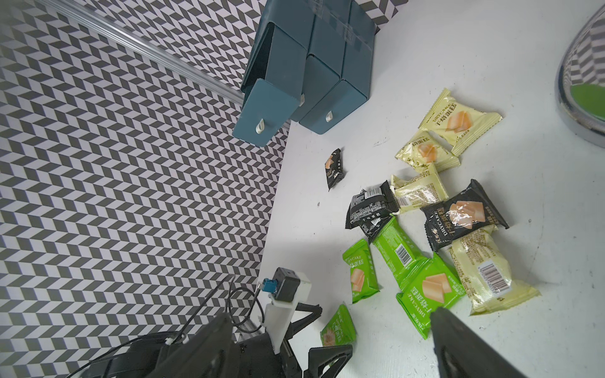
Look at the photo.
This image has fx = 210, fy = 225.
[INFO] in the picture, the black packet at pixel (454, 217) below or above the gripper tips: above
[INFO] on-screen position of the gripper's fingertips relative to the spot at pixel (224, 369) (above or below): above
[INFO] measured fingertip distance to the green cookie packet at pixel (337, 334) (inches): 12
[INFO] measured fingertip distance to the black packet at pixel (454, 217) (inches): 8
